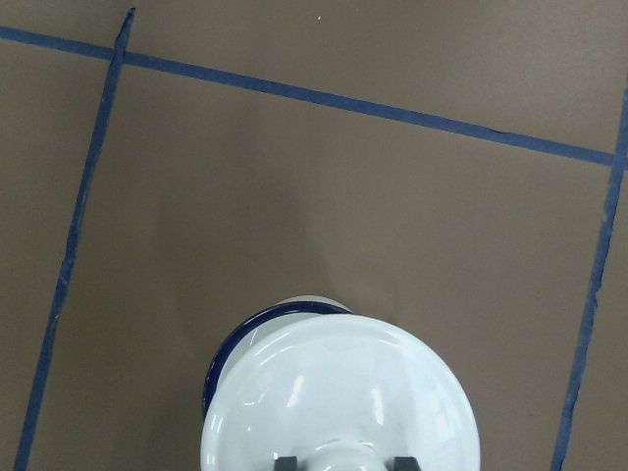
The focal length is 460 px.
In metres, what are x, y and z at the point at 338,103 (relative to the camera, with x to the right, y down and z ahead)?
(0.018, -0.104, 0.353)

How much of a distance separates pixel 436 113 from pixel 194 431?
1.002 ft

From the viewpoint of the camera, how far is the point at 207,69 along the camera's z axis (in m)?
0.354

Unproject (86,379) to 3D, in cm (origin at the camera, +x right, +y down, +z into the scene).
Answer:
(-17.4, 10.8, 34.8)

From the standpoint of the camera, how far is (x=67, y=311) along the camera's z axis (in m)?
0.350

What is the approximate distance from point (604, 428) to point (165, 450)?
335mm

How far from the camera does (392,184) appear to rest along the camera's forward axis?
351 millimetres

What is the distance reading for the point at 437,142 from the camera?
35.2cm

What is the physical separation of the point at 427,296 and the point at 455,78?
0.170 m

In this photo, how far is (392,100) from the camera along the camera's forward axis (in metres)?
0.353

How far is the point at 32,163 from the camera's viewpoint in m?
0.353

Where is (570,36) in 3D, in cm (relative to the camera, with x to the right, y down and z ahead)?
(20.0, -15.7, 35.4)

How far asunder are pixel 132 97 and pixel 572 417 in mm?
417

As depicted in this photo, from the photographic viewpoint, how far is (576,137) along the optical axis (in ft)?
1.153

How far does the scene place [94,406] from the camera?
34.7cm

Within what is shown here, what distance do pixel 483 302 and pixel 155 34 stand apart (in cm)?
32.8

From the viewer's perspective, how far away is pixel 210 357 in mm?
348

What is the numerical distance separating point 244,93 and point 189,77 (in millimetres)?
45
